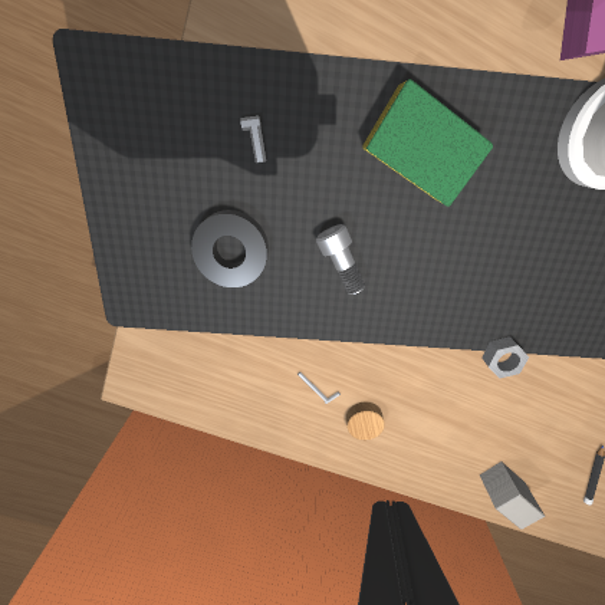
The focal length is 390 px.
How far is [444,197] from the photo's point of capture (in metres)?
0.344

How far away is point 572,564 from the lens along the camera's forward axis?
157.5 centimetres

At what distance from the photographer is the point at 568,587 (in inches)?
64.58

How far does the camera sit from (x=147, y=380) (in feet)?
1.534

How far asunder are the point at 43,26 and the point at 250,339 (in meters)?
0.914

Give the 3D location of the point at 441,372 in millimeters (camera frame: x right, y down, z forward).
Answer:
(165, 86, 454)

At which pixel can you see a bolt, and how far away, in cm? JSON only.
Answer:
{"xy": [341, 256], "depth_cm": 37.8}

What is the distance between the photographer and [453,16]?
329mm

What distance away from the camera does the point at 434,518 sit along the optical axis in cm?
83.7

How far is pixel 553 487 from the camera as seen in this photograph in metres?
0.523

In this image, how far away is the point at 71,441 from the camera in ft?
4.455

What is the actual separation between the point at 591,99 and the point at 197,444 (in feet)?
2.530

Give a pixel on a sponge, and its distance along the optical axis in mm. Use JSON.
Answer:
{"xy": [427, 142], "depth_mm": 329}

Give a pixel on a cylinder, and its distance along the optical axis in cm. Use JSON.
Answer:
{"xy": [365, 421], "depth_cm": 45.9}

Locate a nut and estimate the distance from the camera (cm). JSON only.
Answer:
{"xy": [509, 362], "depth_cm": 43.8}

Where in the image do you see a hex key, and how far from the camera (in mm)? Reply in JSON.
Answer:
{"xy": [256, 135], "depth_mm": 357}

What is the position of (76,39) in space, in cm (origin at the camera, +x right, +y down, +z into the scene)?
(-17.9, -20.6, 34.3)
